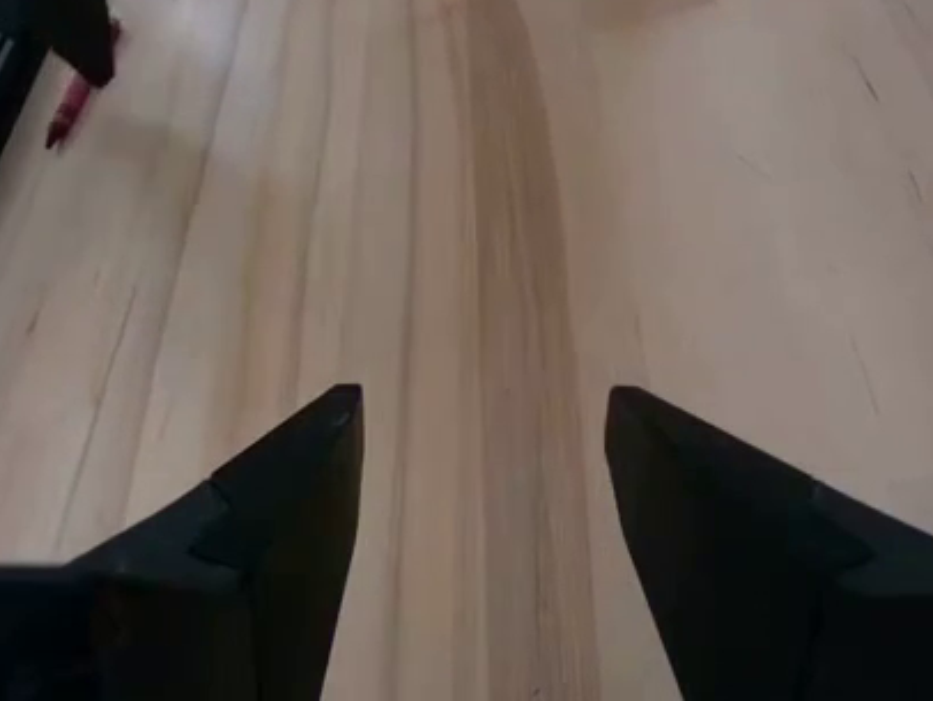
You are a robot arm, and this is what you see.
In the pointing direction, the distance still to close between the jaws and the small red stick @ 67,111 is 286 millimetres.
To be in line with the small red stick @ 67,111, the fingertips should slide 192 millimetres to the left.
